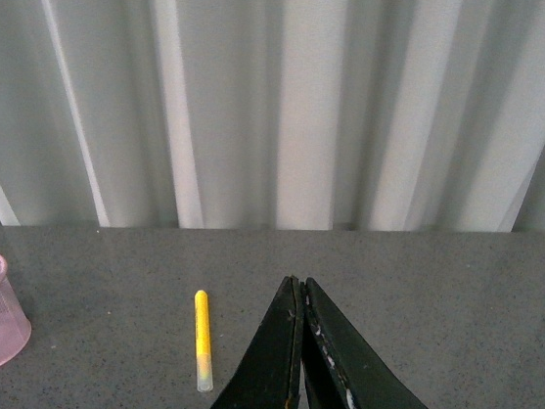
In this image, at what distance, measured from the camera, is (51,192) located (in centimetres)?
64.3

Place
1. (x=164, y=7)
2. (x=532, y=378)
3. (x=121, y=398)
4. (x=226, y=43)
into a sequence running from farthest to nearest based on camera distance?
(x=226, y=43), (x=164, y=7), (x=532, y=378), (x=121, y=398)

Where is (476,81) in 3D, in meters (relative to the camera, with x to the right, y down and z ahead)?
(0.295, -0.178, 0.569)

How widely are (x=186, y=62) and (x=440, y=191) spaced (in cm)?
46.6

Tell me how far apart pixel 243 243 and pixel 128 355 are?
0.241 meters

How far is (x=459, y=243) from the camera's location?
0.617 m

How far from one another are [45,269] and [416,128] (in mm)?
558

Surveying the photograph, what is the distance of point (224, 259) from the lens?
565 millimetres

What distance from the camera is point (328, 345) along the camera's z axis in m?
0.073

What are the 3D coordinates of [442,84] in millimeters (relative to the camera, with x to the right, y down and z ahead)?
(223, -158, 516)

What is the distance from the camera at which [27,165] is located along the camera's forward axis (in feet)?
1.951

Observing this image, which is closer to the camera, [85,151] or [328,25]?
[328,25]

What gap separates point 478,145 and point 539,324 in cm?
27.0

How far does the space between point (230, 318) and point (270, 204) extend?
0.820 feet

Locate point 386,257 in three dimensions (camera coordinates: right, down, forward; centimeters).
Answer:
(16.8, 7.8, 57.9)

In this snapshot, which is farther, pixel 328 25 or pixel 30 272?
pixel 30 272

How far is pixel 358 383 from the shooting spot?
0.212 feet

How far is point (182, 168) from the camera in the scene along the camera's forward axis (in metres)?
0.591

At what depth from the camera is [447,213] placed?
0.698m

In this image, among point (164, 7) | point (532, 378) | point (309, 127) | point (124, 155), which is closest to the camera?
point (532, 378)

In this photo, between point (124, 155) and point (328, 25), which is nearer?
point (328, 25)

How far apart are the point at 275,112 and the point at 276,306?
512mm

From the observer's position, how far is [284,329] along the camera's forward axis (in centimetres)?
7.8
